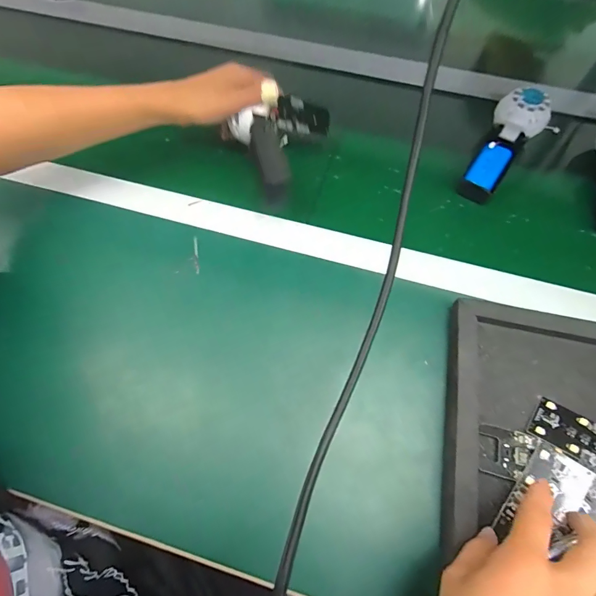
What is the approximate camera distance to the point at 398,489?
30.5cm

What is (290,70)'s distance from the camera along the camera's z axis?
563 mm

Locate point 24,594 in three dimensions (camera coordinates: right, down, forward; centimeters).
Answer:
(-17.5, 19.0, 22.9)

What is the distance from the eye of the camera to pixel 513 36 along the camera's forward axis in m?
0.836

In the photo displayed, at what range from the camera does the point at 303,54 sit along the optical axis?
1.827 feet

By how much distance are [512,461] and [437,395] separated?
0.254ft

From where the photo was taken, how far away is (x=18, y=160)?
0.370 meters

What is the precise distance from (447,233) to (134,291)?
0.373 metres

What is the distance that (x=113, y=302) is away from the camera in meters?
0.406

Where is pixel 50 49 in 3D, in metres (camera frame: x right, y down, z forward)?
(-0.453, -0.455, 0.653)

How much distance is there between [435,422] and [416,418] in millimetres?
17

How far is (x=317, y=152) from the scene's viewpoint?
46.5 cm

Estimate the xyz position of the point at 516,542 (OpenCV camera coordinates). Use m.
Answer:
(0.139, 0.155, 0.226)

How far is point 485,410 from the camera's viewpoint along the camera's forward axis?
1.052 feet

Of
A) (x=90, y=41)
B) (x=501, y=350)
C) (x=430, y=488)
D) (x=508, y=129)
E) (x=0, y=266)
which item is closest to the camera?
(x=430, y=488)

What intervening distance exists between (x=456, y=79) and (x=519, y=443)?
0.507 metres

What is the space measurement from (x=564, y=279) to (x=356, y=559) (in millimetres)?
359

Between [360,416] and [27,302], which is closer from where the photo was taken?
[360,416]

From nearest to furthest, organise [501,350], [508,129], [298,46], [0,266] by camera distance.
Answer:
[501,350], [0,266], [508,129], [298,46]

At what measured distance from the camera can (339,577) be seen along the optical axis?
283mm

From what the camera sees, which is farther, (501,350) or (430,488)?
(501,350)

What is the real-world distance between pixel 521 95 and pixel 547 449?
41.3 cm

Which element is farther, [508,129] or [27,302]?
[508,129]
